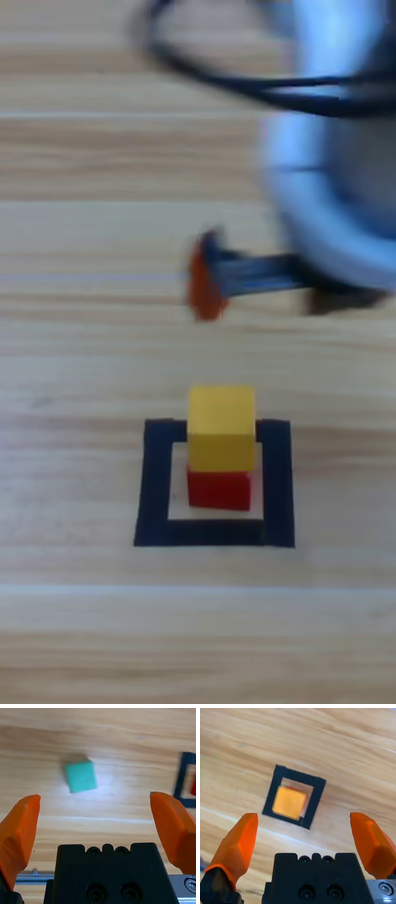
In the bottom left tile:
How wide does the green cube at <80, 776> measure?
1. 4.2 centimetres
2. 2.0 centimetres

1

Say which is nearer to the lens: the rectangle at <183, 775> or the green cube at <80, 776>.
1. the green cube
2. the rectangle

1

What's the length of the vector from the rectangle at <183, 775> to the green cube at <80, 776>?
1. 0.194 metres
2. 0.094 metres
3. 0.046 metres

1

